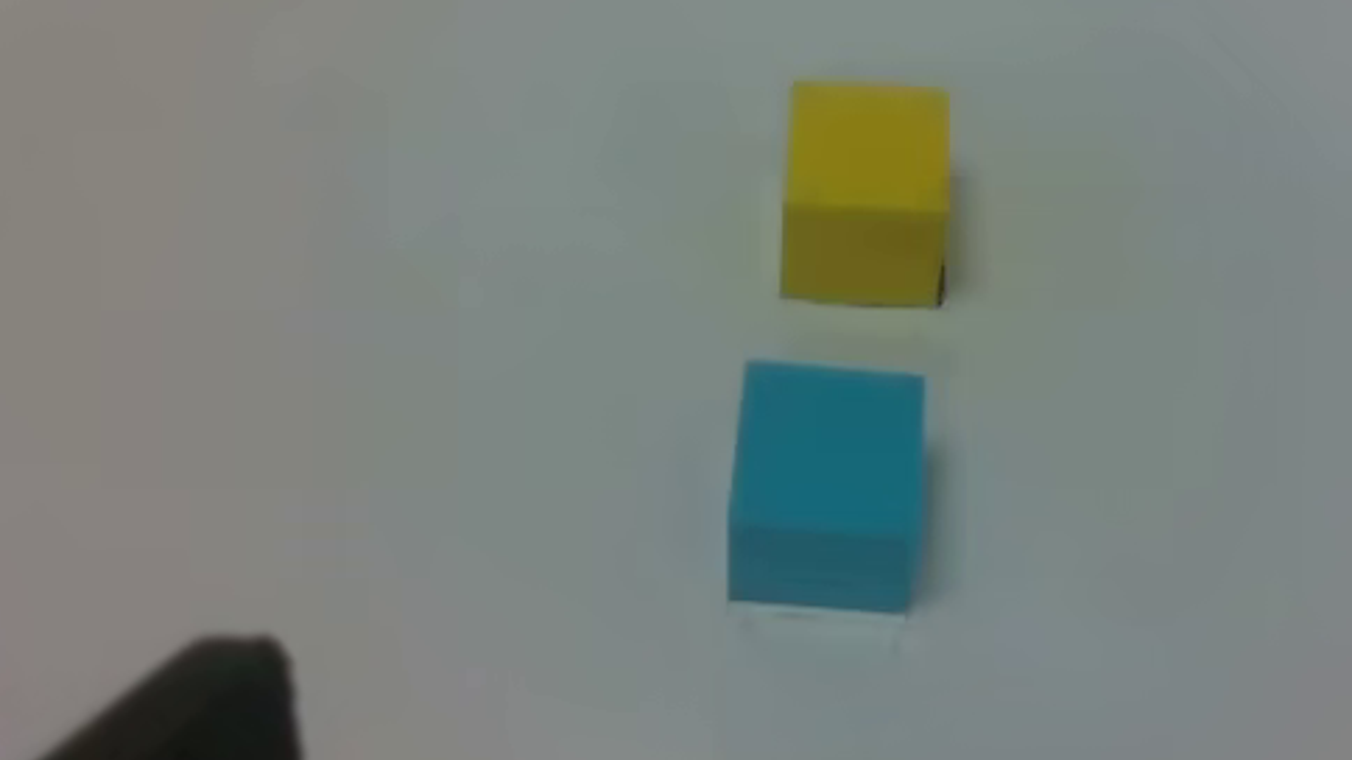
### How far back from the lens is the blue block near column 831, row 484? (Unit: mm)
368 mm, roughly.

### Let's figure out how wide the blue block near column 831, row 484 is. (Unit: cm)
Looks like 4.2 cm.

